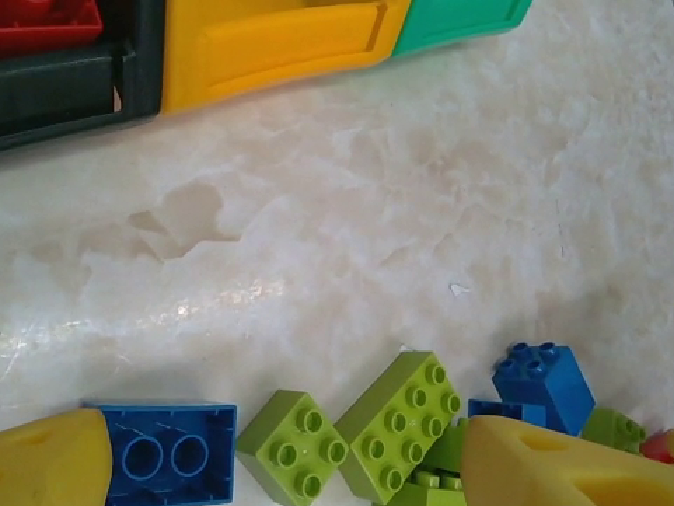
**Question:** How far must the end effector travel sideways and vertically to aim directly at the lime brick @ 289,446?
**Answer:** 0.1 centimetres right, 8.4 centimetres down

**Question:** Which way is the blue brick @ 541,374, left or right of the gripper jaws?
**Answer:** Right

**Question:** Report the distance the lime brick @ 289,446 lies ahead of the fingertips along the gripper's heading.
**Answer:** 7.9 centimetres

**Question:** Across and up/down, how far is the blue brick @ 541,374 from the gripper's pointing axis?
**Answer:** 13.2 centimetres right, 11.4 centimetres down

